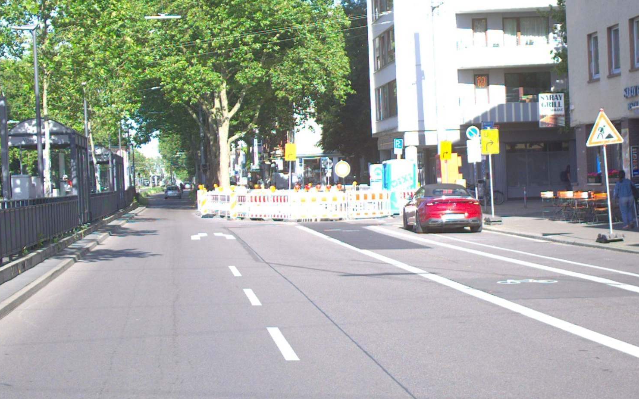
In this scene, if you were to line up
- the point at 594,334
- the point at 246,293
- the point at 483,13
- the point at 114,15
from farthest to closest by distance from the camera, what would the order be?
the point at 483,13, the point at 114,15, the point at 246,293, the point at 594,334

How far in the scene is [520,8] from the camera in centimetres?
7199

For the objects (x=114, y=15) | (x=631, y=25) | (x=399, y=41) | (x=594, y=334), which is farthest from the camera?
(x=399, y=41)

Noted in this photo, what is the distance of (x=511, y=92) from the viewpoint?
73.9m

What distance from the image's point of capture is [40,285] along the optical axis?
21129mm

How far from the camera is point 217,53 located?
260 feet

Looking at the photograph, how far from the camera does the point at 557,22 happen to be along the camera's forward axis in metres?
74.4

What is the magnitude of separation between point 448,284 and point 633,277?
3.18m

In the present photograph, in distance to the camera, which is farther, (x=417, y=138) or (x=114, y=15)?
(x=417, y=138)

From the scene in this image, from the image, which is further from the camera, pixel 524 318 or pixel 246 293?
pixel 246 293

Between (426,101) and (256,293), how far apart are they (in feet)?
175

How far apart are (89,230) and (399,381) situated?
2842 centimetres

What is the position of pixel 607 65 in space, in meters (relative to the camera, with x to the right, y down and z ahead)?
(8.81, -4.08, 45.22)

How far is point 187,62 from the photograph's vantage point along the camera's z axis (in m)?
79.1

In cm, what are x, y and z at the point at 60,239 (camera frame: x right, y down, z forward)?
(-524, 80, 2987)

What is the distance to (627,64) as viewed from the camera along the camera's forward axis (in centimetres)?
4304

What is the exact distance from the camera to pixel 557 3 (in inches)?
2827

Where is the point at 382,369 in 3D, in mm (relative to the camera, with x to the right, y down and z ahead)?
(521, 1403, 12244)

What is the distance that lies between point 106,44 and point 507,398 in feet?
79.8

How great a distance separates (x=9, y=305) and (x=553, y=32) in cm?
5945

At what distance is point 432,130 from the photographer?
2895 inches

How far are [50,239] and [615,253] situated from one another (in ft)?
37.9

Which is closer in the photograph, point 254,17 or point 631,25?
point 631,25
